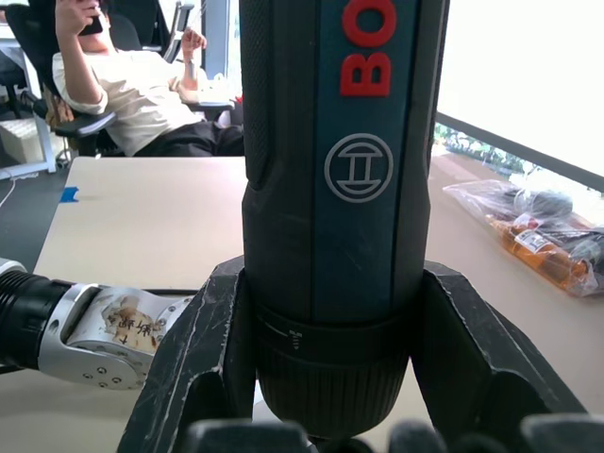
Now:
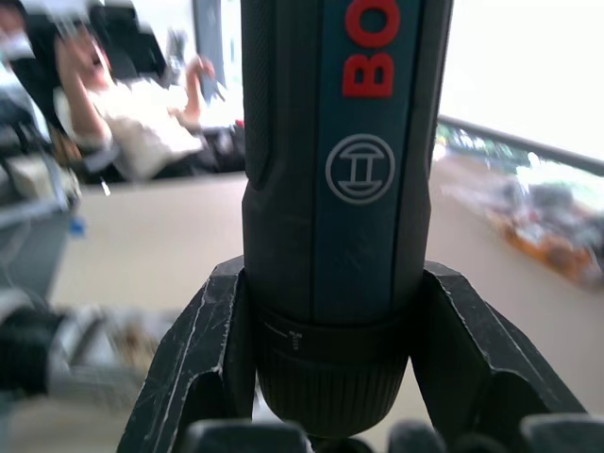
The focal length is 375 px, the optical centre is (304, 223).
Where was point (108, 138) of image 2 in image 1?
[103, 104]
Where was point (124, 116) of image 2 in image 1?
[121, 84]
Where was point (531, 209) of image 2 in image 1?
[531, 217]
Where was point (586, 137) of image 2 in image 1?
[589, 150]
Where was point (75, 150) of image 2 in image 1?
[68, 113]
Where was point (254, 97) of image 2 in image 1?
on the gripper
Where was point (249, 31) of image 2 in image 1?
on the gripper
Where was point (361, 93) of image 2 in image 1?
on the gripper
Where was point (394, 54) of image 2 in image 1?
on the gripper
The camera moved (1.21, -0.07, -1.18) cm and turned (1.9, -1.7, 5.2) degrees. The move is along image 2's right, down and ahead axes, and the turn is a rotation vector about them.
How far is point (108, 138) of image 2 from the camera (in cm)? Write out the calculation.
Same point in image 1: (103, 104)
Lens distortion: small
Corrected for the turn = (103, 104) rotated by (-1.9, 1.7, -5.2) degrees = (110, 137)
Parallax in x = 110 − 108 = 2 px, too small to triangulate
Depth ≈ 119.5 cm
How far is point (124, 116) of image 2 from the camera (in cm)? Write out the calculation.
Same point in image 1: (121, 84)
Lens distortion: small
Corrected for the turn = (121, 84) rotated by (-1.9, 1.7, -5.2) degrees = (126, 116)
Parallax in x = 126 − 124 = 2 px, too small to triangulate
Depth ≈ 126.8 cm
